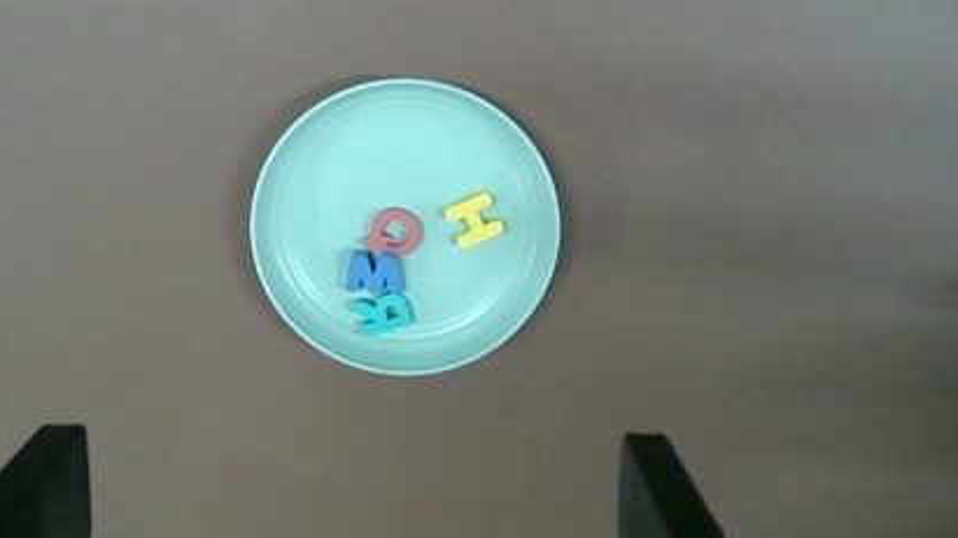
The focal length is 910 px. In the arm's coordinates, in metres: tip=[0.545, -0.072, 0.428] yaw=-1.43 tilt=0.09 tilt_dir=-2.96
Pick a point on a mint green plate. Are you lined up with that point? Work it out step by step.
Mint green plate: pixel (413, 145)
Going straight down, the gripper lands at: (394, 119)
Offset right in the image ≈ 0.012 m
Offset up in the image ≈ -0.018 m
Image right, in the arm's axes = (cos(yaw), sin(yaw)) = (cos(-1.43), sin(-1.43)) = (0.140, -0.990)
Image up, in the arm's axes = (-sin(yaw), cos(yaw)) = (0.990, 0.140)
Move = offset right × image right + offset up × image up = 0.012 × (0.140, -0.990) + (-0.018) × (0.990, 0.140) = (-0.016, -0.014) m
Goal = tip + move = (0.545, -0.072) + (-0.016, -0.014) = (0.529, -0.086) m
Length of the move = √((-0.016)² + (-0.014)²) = 0.021 m
Lined up (within 0.02 m)? 0.021 ≥ 0.02, so no
